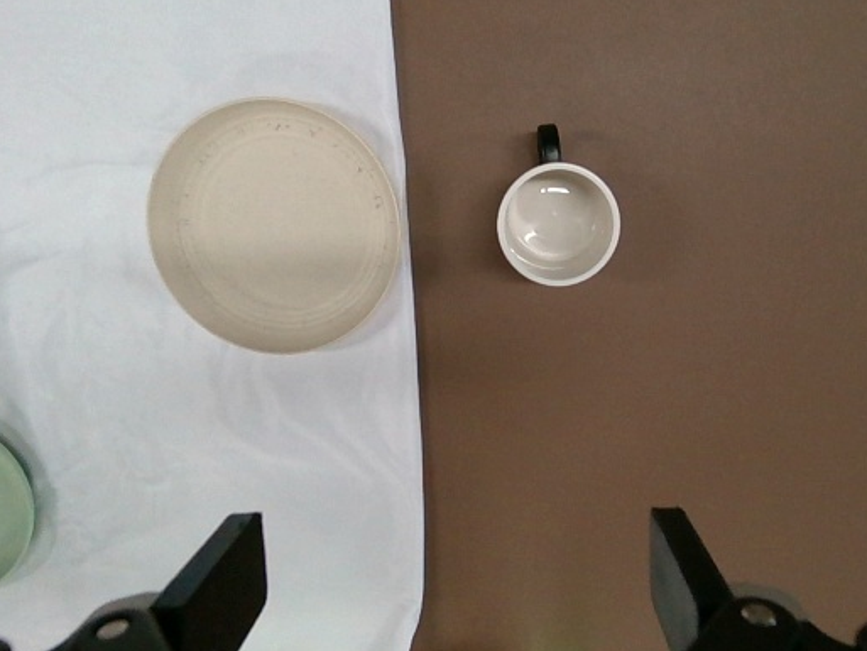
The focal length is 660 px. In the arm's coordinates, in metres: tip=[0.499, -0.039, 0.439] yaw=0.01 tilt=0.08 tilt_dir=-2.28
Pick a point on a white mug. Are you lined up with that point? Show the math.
White mug: pixel (558, 217)
Going straight down, the gripper lands at: (510, 267)
Error right in the image: about 0.042 m
Error up in the image: about 0.041 m
Image right, in the arm's axes = (cos(yaw), sin(yaw)) = (cos(0.01), sin(0.01)) = (1.000, 0.010)
Image up, in the arm's axes = (-sin(yaw), cos(yaw)) = (-0.010, 1.000)
Move = error right * image right + error up * image up = 0.042 * (1.000, 0.010) + 0.041 * (-0.010, 1.000) = (0.042, 0.041) m
Goal = tip + move = (0.499, -0.039) + (0.042, 0.041) = (0.541, 0.002) m
Length of the move = sqrt(0.042^2 + 0.041^2) = 0.059 m
Lined up (within 0.02 m)? 0.059 >= 0.02, so no
